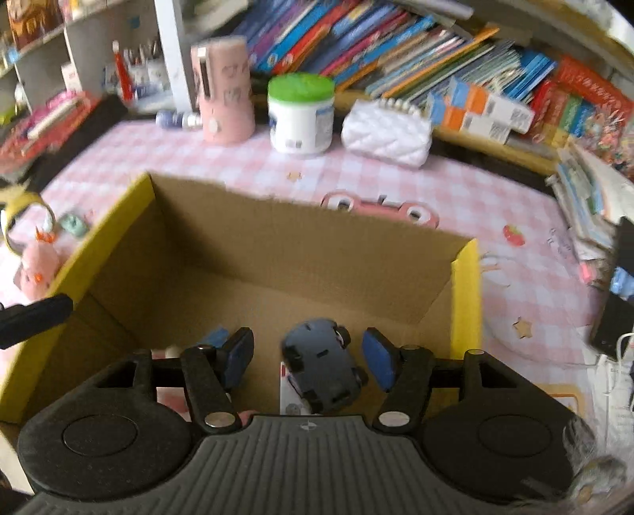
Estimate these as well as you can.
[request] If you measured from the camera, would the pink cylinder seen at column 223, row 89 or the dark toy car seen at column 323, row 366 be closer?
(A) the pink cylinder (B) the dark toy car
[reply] B
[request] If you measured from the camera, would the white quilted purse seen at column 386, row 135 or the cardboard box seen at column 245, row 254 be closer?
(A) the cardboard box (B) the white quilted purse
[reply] A
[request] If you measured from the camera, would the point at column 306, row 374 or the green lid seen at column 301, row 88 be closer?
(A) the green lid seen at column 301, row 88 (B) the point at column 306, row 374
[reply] B
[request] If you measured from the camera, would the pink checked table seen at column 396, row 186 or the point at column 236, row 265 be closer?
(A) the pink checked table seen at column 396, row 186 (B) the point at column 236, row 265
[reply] B
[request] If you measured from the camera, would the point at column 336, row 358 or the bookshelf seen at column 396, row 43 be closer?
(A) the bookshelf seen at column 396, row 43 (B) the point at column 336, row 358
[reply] B
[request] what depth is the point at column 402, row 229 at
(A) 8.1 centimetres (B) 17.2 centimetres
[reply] B
